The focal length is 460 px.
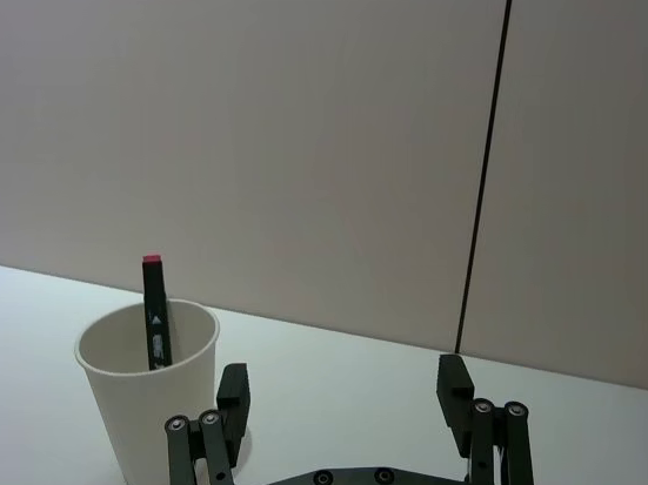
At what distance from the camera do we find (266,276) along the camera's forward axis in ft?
1.69

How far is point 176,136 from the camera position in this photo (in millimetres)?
486

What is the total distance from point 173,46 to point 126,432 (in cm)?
35.0

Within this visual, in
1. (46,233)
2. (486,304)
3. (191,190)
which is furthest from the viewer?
(46,233)

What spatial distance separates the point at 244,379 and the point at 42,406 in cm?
34.1

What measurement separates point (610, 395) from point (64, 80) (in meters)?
0.64

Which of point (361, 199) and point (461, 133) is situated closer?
point (461, 133)

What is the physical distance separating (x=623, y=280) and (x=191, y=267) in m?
0.44

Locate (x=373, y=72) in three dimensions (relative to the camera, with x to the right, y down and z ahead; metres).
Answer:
(0.043, -0.149, 0.401)

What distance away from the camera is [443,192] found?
0.42 meters

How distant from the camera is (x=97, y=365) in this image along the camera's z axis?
0.30 m

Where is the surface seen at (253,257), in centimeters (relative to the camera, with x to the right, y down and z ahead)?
(-7.7, 1.7, 51.2)

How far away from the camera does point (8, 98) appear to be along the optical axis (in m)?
0.53

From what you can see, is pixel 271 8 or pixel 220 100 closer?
pixel 271 8

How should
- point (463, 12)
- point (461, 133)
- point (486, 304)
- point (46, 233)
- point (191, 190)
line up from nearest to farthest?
point (463, 12), point (461, 133), point (486, 304), point (191, 190), point (46, 233)

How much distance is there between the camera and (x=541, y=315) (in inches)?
17.03

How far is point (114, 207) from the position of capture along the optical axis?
1.793 feet

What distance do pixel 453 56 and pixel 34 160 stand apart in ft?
1.61

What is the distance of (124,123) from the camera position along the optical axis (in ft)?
1.64

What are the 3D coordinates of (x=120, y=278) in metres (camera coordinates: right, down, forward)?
(-0.255, 0.046, 0.585)

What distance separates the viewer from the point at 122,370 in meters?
0.33

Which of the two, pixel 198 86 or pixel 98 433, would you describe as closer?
pixel 98 433

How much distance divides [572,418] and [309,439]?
22.6cm
